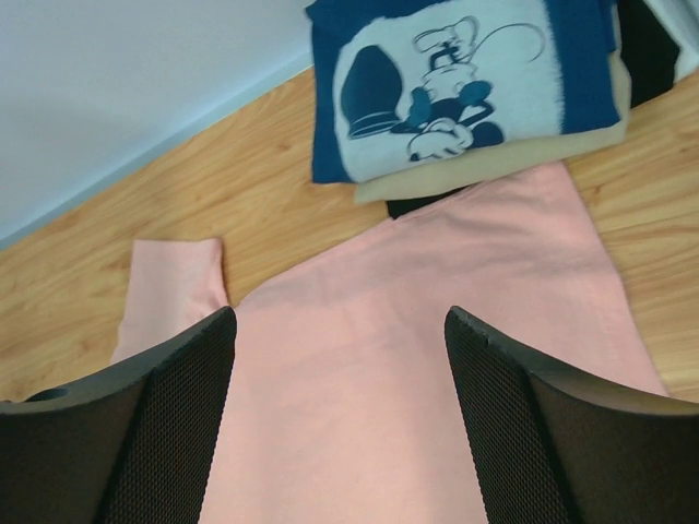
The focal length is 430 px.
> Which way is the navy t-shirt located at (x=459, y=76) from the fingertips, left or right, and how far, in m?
The arm's lateral step to align the jaws with the navy t-shirt located at (x=459, y=76) is 0.089 metres right.
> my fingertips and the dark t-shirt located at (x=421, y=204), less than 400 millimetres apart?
yes
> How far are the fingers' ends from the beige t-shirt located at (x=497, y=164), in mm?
The distance separating the beige t-shirt located at (x=497, y=164) from the fingertips is 253 millimetres.
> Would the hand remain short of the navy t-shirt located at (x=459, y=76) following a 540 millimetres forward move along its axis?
no
